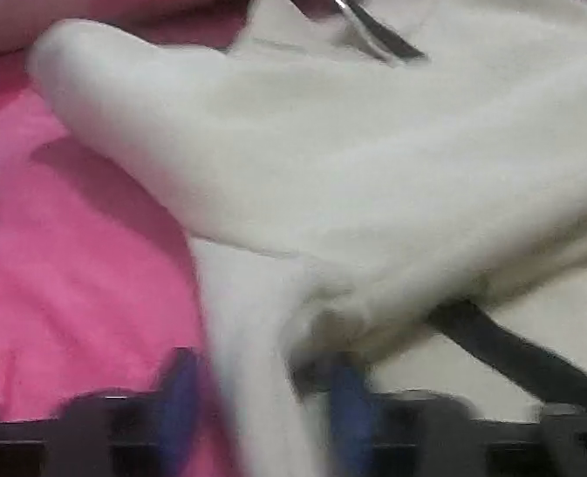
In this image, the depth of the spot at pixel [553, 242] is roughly 19.7 cm.
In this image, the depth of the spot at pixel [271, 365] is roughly 14.4 cm.
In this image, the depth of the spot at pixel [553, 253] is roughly 19.8 cm.
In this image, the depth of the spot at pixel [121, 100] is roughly 21.6 cm.
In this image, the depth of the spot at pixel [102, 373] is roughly 17.7 cm.
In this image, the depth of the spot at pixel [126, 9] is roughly 44.6 cm.
